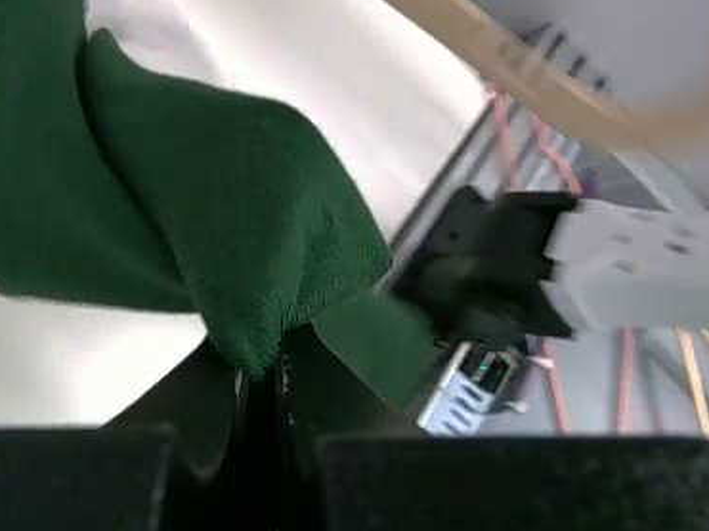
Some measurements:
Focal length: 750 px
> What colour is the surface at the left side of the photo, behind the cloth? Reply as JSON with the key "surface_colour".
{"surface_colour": "white"}
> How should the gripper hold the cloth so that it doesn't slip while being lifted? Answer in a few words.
Pinch a fold firmly
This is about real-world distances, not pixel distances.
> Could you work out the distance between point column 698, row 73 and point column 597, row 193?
136 millimetres
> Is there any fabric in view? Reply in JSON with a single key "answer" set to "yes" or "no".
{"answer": "yes"}
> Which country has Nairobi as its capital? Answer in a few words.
Kenya
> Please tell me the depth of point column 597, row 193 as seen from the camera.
697 millimetres
